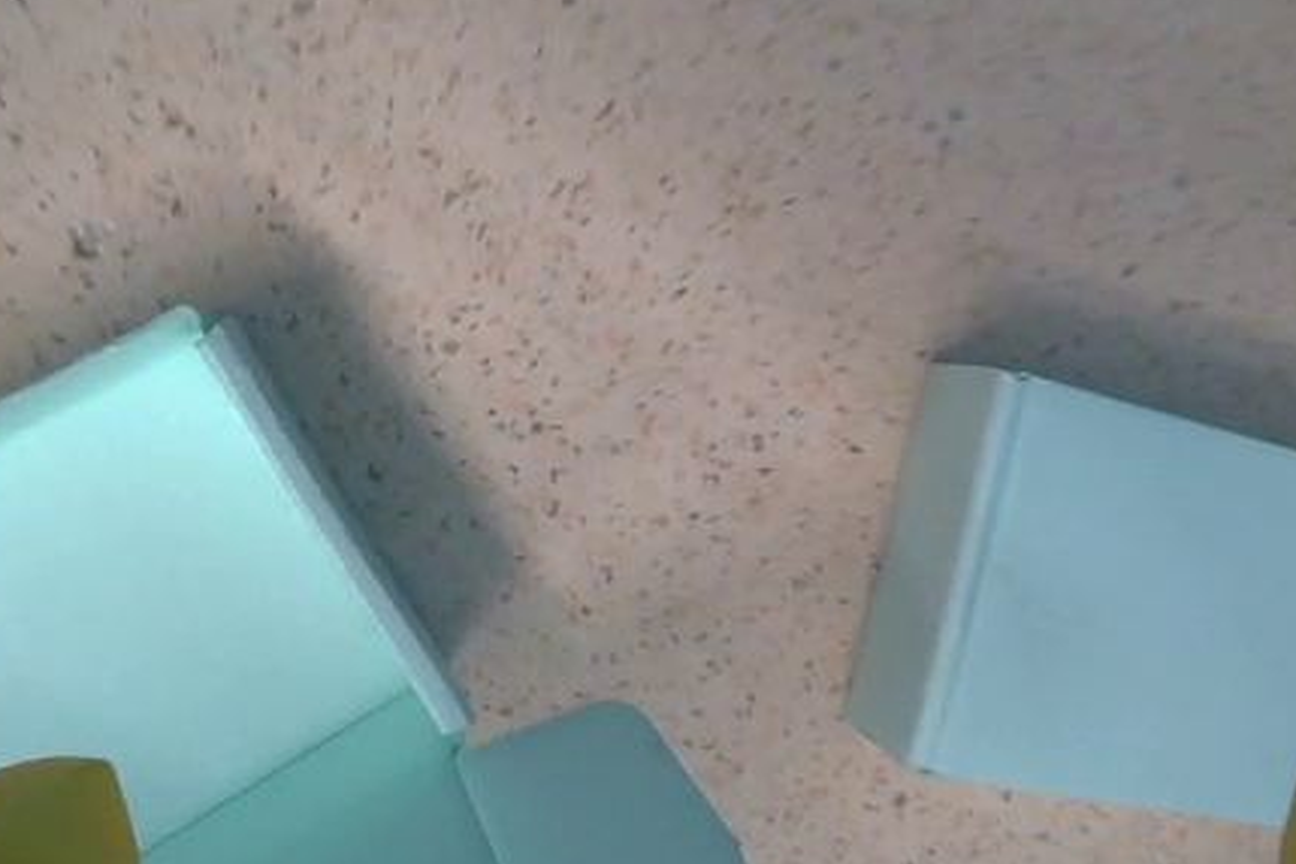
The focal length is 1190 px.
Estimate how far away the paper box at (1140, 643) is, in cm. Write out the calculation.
True size ≈ 9.9 cm
Endpoints: (1102, 798), (1194, 425)
Size in the image = √((1194 − 1102)² + (798 − 425)²) = 384 px
Depth = focal length × true size ÷ size in the image = 1190 × 9.9 ÷ 384 = 30.7 cm
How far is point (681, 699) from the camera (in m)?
0.31
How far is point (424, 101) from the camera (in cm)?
28.1
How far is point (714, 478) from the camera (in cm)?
31.0
